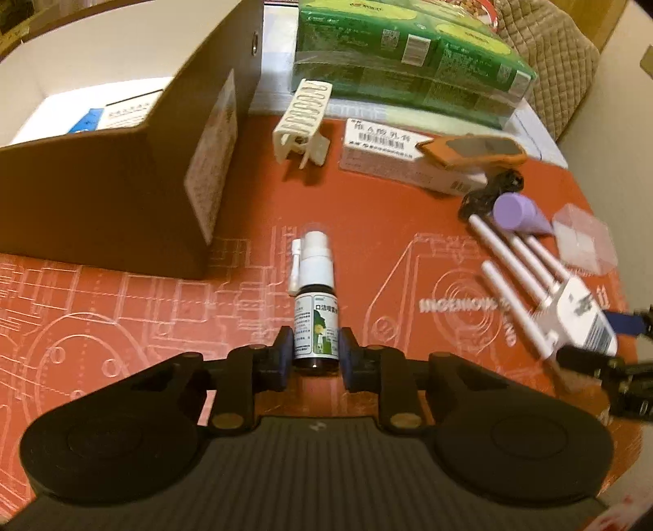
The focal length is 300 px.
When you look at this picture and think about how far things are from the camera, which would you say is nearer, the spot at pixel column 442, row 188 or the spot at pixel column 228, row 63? the spot at pixel column 228, row 63
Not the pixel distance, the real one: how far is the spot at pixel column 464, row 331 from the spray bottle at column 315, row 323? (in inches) 4.4 inches
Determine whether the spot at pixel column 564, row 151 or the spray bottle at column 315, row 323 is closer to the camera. the spray bottle at column 315, row 323
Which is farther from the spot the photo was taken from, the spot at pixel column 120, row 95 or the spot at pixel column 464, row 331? the spot at pixel column 120, row 95
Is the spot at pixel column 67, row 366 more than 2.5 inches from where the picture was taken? yep
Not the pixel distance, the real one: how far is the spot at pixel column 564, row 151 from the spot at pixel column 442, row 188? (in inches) 34.0 inches
